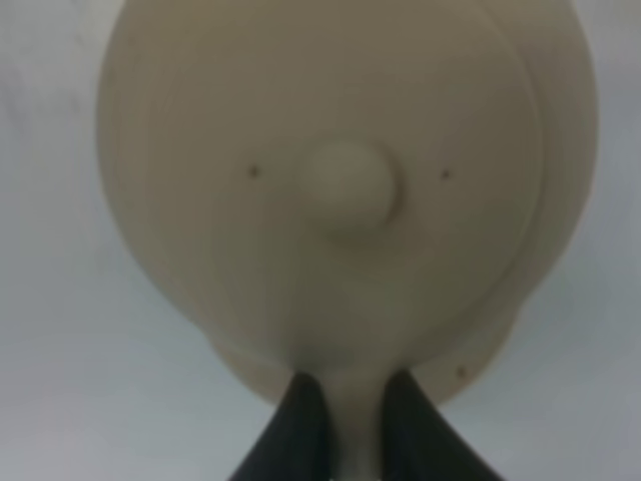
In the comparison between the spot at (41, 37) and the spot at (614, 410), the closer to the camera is the spot at (41, 37).
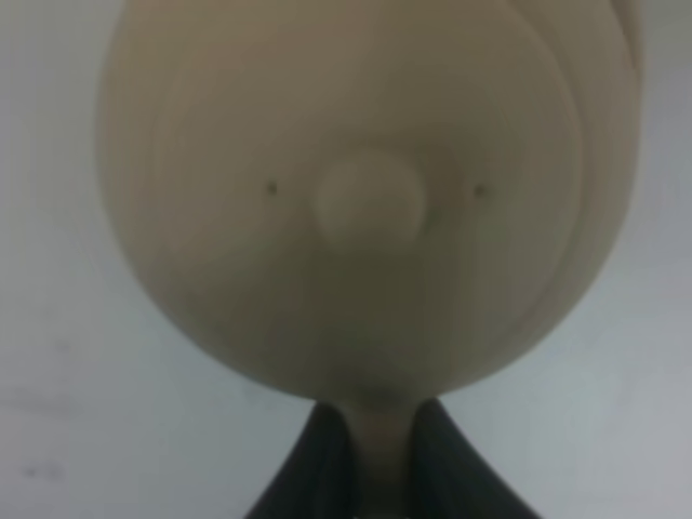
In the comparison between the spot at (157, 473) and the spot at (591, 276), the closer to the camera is the spot at (591, 276).
